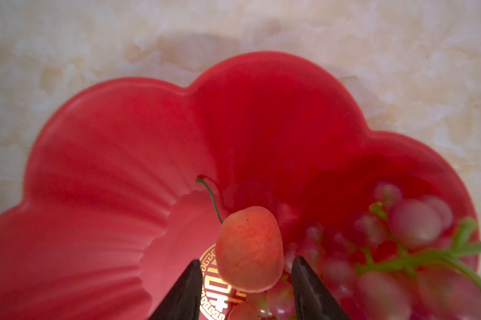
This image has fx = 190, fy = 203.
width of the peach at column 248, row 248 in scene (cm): 3.7
